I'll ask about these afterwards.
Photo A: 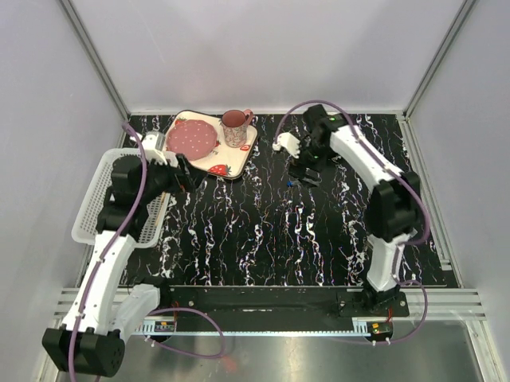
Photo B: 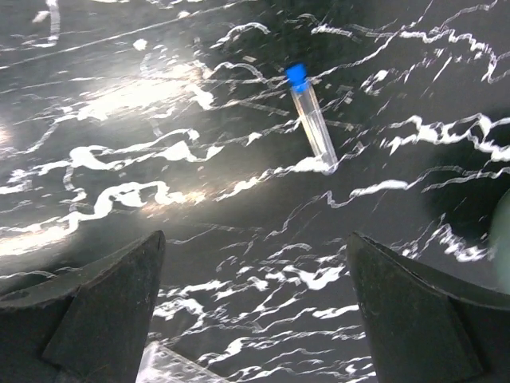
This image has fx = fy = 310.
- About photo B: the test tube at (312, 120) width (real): 1.6 centimetres.
